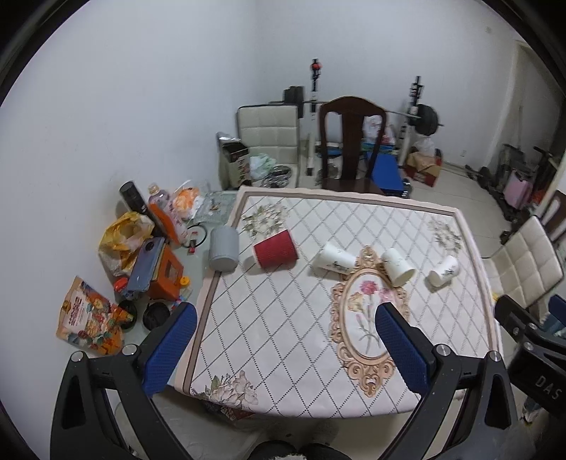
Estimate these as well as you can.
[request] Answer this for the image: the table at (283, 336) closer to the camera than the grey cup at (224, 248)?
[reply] yes
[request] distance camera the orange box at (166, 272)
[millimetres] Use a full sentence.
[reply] The distance from the camera to the orange box at (166, 272) is 500 millimetres.
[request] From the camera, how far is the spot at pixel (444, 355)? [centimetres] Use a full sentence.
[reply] The spot at pixel (444, 355) lies at roughly 6.4 centimetres from the camera.
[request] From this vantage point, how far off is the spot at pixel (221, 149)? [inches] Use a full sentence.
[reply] The spot at pixel (221, 149) has a depth from the camera of 44.0 inches.
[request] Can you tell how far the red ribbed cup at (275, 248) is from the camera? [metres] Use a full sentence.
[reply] The z-distance from the camera to the red ribbed cup at (275, 248) is 0.547 metres.
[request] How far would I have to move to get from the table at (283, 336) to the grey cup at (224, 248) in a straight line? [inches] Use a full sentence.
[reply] The table at (283, 336) and the grey cup at (224, 248) sit about 10.5 inches from each other.
